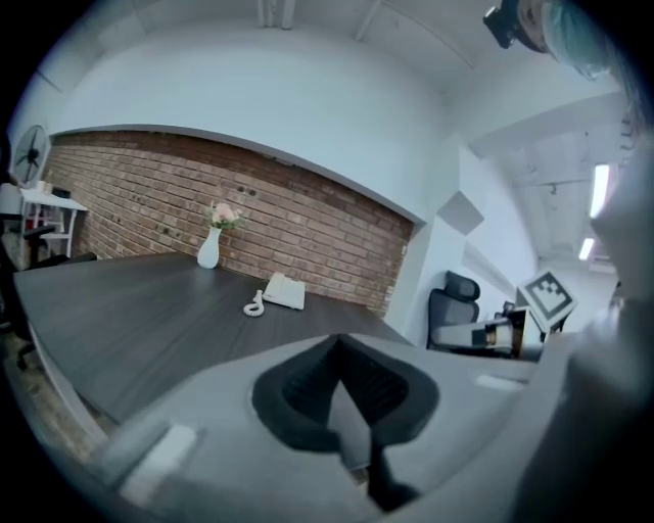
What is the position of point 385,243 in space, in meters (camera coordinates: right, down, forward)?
(0.364, -0.118, 1.030)

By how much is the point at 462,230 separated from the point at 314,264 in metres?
1.135

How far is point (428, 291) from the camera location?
91.6 cm

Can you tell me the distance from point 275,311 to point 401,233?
96.3cm

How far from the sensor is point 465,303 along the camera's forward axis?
86.4 cm

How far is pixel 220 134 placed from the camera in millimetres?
569

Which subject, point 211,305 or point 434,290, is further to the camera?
point 434,290

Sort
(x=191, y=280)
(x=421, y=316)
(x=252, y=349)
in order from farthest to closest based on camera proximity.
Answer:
(x=421, y=316), (x=191, y=280), (x=252, y=349)

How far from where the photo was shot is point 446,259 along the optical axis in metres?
0.946

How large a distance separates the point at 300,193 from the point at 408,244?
0.831 m

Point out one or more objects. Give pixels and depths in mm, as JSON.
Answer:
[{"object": "telephone", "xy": [286, 292], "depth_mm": 636}]

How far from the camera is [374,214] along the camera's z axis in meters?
0.985

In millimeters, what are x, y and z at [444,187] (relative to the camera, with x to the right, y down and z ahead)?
(756, -501, 858)

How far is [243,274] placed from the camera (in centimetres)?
79.8

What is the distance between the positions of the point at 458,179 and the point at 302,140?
96.7 cm

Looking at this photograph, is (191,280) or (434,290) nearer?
(191,280)

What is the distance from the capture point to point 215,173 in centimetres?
69.3

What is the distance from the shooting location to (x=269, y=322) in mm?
431
